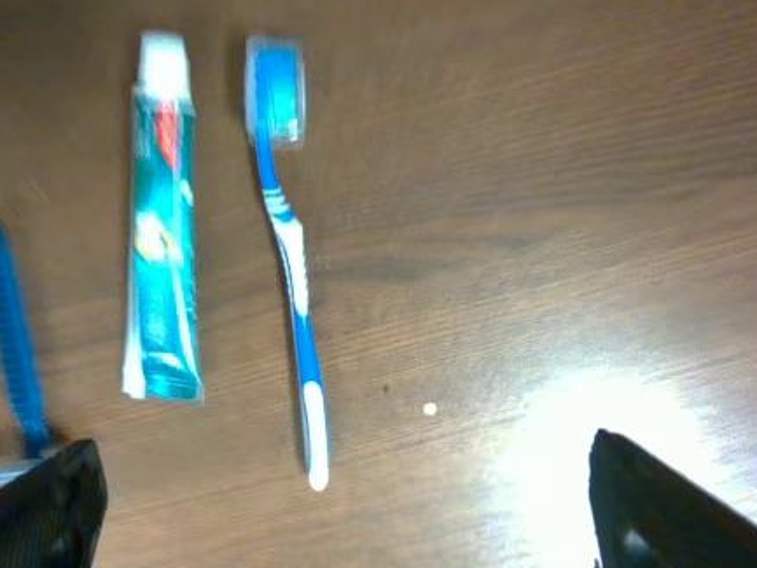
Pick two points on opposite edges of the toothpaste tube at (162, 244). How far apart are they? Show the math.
Actual span ≈ 14.9 cm
Edge pixels: (162, 34), (162, 397)
Apparent span = 397 - 34 = 363 px
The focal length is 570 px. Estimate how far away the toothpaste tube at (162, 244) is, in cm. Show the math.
Depth = focal length · actual span / apparent span = 570 · 14.9 / 363 = 23.4 cm
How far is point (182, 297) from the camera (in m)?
0.23
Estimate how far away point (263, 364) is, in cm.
25.1
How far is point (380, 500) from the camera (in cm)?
25.9
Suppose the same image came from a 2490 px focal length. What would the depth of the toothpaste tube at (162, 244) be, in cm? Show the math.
Depth = focal length · actual span / apparent span = 2490 · 14.9 / 363 = 102.2 cm
